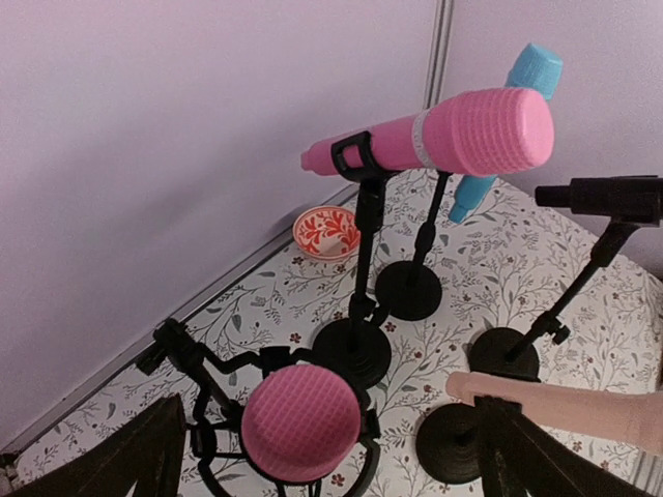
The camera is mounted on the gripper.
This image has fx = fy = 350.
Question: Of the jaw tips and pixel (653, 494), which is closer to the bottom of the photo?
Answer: pixel (653, 494)

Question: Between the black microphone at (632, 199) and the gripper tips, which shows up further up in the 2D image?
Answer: the black microphone at (632, 199)

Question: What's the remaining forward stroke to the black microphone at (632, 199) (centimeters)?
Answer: 13.8 cm

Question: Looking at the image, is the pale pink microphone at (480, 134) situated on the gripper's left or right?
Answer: right

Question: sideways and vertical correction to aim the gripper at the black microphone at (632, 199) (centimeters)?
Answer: 23.6 cm to the right; 3.1 cm up

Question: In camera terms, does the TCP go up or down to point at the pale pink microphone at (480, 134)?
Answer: up

